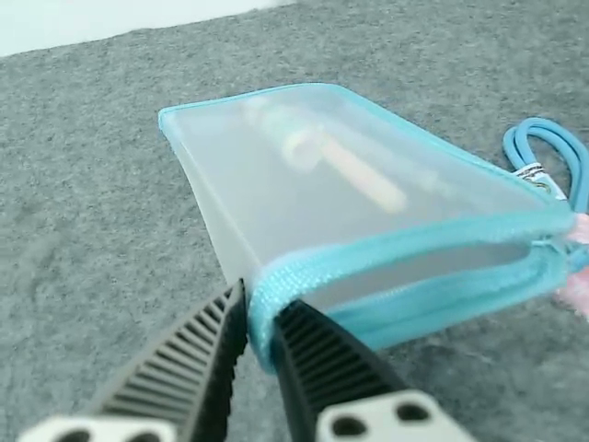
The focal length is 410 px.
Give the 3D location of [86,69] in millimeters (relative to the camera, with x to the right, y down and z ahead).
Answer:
(-179, -131, 361)

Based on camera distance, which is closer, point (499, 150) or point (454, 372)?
point (454, 372)

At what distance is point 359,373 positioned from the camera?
0.088 meters

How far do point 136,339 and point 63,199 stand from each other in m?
0.121

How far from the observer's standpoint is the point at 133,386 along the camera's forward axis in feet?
0.272

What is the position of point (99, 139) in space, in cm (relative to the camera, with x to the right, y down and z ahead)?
(-14.1, -6.0, 30.5)

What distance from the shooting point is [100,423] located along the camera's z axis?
0.072m

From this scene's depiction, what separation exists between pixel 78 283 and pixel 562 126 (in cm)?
30.4

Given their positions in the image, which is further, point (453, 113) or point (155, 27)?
point (155, 27)

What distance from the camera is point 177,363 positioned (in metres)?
0.091

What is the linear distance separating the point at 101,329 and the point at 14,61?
310mm

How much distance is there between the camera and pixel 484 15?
336 millimetres

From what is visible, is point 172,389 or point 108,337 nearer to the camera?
point 172,389

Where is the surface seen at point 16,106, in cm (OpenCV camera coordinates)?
(-22.8, -9.5, 34.2)

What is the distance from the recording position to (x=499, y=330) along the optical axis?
0.190 meters

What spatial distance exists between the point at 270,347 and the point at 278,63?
0.275m

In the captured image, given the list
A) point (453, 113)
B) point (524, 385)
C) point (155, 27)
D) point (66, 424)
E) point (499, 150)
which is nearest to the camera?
point (66, 424)

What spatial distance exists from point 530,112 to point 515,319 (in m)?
0.148

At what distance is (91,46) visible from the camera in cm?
38.3

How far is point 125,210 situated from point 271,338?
7.32 inches

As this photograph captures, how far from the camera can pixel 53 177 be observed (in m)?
0.288

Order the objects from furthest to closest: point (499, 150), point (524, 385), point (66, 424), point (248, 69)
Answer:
point (248, 69) > point (499, 150) > point (524, 385) > point (66, 424)

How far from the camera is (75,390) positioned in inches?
7.90
